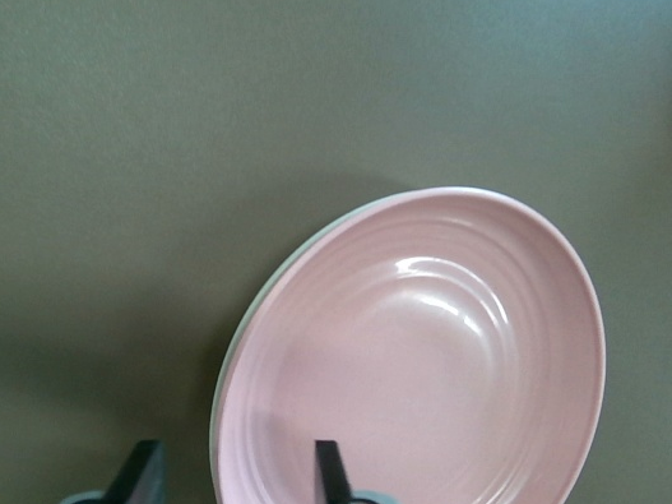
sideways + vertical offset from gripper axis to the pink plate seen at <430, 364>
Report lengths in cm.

right by 8.7, up by 1.6

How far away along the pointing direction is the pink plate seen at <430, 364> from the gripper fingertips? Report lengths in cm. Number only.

7.2

